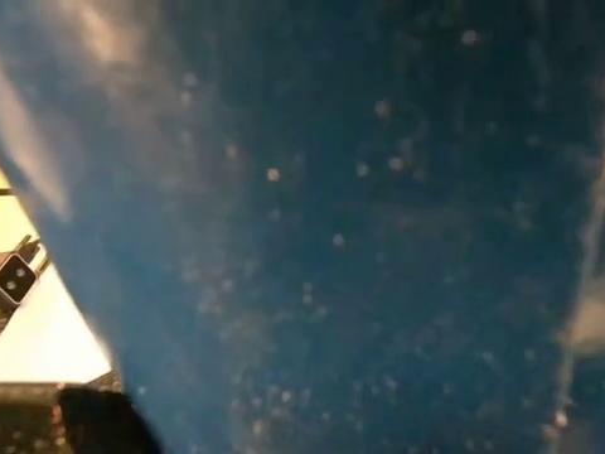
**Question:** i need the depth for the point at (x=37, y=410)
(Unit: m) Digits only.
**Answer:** 0.037

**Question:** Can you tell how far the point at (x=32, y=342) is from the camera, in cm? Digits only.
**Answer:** 42.1

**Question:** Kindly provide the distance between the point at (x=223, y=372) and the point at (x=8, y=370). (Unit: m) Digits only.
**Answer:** 0.442

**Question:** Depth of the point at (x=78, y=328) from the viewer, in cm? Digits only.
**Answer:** 42.7

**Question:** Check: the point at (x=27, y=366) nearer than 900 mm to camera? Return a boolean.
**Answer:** True

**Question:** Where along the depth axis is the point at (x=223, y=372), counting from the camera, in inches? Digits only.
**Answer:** 2.2

